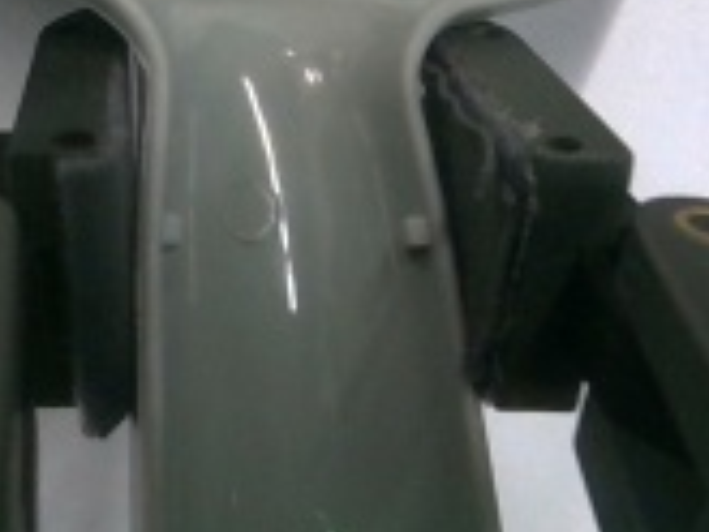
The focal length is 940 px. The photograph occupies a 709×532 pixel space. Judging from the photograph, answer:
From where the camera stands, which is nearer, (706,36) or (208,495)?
(208,495)

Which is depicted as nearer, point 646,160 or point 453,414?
point 453,414

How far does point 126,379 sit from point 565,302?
4.1cm

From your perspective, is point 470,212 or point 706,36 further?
point 706,36

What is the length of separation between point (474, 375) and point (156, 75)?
0.043 metres

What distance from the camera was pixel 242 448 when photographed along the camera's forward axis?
83mm

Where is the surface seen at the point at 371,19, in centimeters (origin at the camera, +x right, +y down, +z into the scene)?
(0.2, -2.8, 10.5)

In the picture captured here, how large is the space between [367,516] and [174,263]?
0.028m

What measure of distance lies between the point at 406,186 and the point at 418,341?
16 mm

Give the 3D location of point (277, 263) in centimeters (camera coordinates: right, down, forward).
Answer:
(-0.8, 0.0, 9.0)

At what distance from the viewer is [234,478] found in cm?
8.2

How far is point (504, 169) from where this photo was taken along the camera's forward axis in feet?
0.285

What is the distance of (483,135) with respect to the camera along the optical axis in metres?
0.091

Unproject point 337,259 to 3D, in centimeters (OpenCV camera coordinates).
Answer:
(-0.2, -0.1, 9.1)

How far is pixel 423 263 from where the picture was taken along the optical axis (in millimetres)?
93

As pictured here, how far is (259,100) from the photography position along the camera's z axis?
0.096 metres

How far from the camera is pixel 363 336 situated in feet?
0.292

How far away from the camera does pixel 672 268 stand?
0.079 m

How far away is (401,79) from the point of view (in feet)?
0.328
